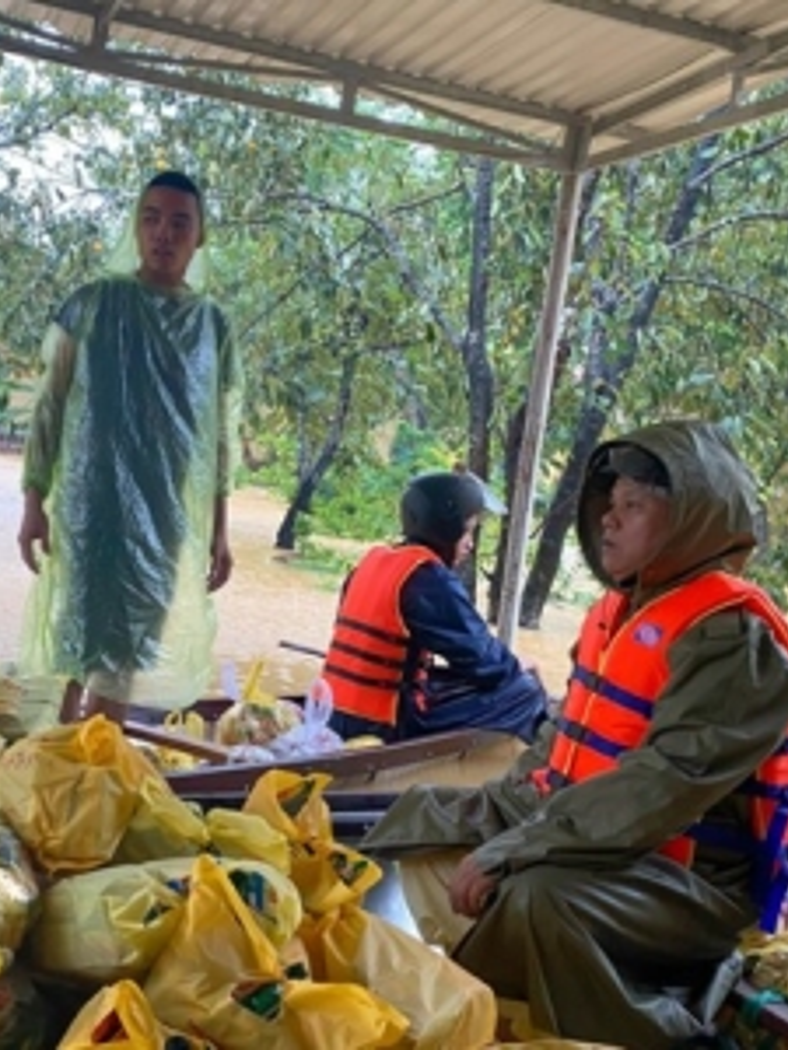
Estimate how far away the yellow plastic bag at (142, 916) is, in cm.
184.1
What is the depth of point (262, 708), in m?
4.434
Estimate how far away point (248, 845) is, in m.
2.094
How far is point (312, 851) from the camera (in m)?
2.182
